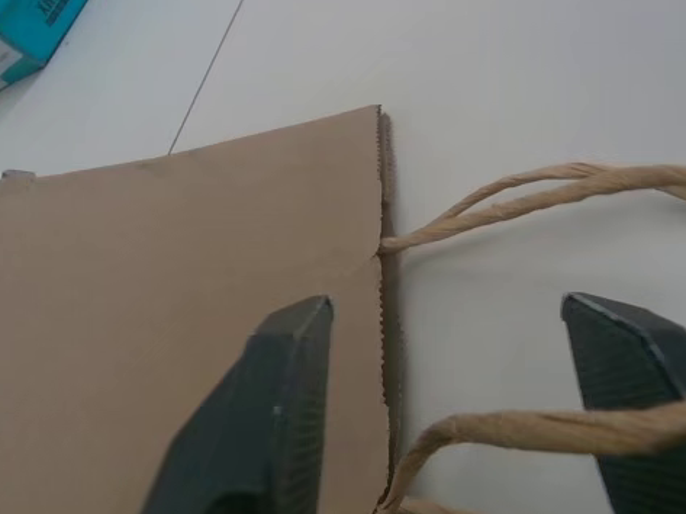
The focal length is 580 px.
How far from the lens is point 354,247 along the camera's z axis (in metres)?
0.159

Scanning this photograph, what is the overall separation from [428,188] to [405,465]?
8.7cm

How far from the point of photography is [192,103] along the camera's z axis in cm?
28.8

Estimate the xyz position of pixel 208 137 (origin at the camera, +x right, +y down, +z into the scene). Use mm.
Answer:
(-60, -53, 261)

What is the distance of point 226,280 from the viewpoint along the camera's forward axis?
182 millimetres

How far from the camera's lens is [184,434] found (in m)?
0.066

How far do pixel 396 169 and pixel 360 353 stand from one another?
0.201ft

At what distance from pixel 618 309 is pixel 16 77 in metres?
0.519

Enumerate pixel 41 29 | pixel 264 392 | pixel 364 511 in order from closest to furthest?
pixel 264 392, pixel 364 511, pixel 41 29

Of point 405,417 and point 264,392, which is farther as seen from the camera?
point 405,417

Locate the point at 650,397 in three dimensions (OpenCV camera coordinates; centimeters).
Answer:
(3.8, 1.8, 6.8)

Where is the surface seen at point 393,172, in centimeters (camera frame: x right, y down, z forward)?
(1.5, -2.6, 17.3)

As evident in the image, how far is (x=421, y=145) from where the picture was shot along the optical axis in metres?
0.173

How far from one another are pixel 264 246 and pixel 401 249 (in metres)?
0.048

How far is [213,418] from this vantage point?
6.7 cm

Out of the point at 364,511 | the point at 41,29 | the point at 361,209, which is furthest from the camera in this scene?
the point at 41,29

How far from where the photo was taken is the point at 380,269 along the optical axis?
151mm

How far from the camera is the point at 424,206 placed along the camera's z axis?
0.158 metres

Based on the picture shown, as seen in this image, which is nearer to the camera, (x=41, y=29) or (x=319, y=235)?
(x=319, y=235)

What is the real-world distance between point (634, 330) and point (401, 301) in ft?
0.251

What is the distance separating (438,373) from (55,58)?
0.460 meters

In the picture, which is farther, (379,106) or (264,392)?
(379,106)

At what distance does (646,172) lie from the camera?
11.6cm
